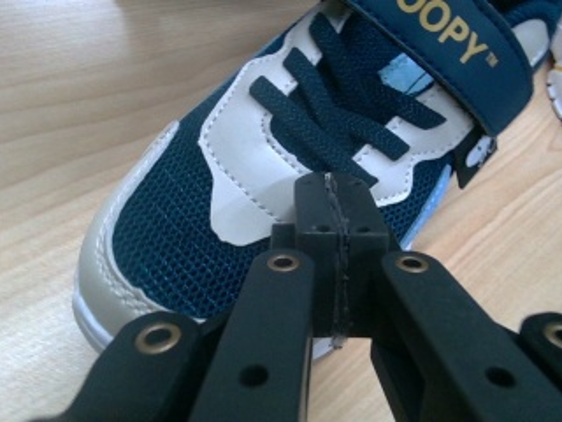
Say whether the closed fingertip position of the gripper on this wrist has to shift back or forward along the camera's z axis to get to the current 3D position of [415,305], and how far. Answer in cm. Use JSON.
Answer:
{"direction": "back", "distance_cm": 4.8}

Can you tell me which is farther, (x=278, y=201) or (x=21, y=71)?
(x=21, y=71)

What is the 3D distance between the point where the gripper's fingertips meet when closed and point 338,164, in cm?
1.7

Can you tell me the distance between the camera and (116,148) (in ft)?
0.510

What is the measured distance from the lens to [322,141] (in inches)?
4.51

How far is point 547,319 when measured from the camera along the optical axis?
5.9cm

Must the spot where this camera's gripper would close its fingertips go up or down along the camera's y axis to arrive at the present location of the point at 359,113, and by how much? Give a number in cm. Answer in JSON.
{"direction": "up", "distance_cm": 3.3}

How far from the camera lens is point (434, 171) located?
126 mm

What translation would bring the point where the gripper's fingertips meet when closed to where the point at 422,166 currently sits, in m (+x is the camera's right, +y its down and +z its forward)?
(0.030, -0.016, 0.010)

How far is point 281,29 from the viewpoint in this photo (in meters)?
0.216

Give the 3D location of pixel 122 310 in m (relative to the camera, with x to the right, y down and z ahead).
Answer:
(-0.039, 0.024, 0.096)

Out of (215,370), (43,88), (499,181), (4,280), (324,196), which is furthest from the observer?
(499,181)

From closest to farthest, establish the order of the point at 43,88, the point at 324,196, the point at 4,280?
the point at 324,196
the point at 4,280
the point at 43,88

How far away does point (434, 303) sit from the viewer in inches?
2.49

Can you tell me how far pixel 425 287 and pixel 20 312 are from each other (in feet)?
0.397

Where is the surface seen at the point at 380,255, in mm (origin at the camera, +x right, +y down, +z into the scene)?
(22, 10, 82)

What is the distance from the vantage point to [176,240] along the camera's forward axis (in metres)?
0.101

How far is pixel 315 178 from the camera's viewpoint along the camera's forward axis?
0.361 ft

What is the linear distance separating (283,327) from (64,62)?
0.166 metres

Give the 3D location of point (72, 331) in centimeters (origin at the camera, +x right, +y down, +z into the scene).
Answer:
(-6.5, 3.8, 12.3)

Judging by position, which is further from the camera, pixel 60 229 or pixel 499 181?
pixel 499 181

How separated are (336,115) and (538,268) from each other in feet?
0.465

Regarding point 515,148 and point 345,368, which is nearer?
point 345,368

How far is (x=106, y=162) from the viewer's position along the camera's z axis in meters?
0.152

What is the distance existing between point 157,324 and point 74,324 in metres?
0.076

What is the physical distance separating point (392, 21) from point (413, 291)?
0.297 ft

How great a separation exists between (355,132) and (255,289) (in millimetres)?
68
